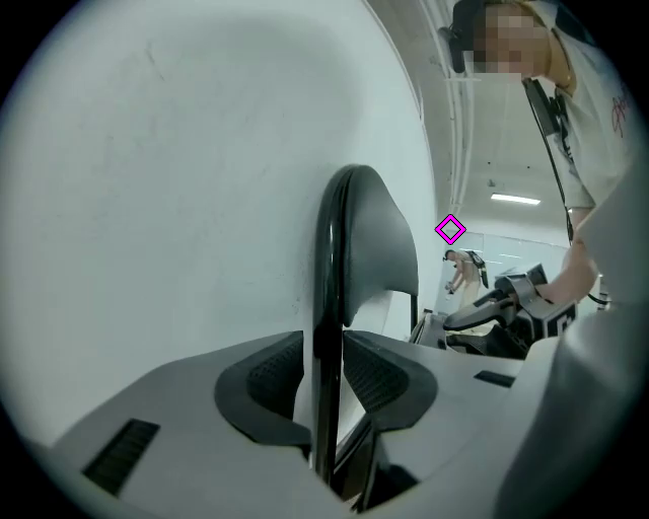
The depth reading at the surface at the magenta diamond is 3.59 m.
